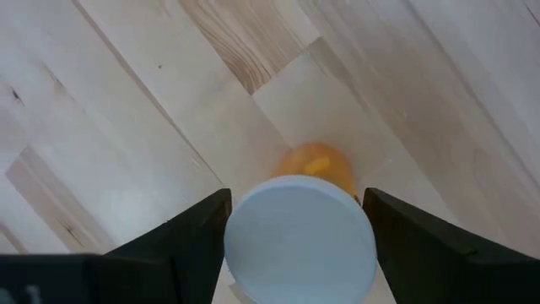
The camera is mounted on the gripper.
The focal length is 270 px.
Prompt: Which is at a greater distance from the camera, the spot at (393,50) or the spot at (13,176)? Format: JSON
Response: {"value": "spot at (13,176)"}

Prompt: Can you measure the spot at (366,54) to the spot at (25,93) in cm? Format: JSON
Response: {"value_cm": 20.4}

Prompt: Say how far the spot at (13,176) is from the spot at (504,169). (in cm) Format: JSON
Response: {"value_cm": 29.4}

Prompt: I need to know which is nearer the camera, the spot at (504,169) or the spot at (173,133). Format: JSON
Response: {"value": "spot at (504,169)"}

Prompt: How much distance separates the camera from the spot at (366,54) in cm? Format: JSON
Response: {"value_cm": 12.1}

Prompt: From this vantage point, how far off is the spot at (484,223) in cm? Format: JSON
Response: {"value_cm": 12.8}

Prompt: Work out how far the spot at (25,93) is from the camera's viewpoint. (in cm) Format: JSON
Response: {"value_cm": 17.1}

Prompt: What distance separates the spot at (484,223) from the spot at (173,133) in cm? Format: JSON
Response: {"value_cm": 16.4}

